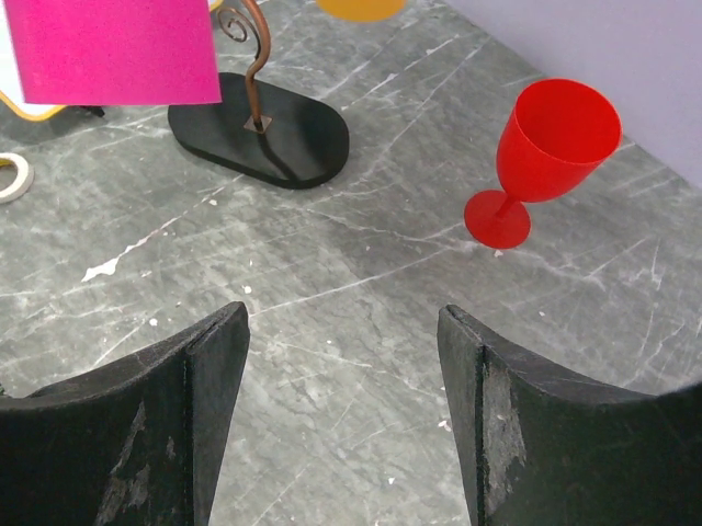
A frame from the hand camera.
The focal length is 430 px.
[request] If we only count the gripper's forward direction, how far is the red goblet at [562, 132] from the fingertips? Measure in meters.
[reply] 0.243m
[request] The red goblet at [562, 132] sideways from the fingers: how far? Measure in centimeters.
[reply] right by 18.0cm
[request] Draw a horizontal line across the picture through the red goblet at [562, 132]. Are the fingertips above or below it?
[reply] below
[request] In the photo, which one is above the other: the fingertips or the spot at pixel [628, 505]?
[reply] the fingertips
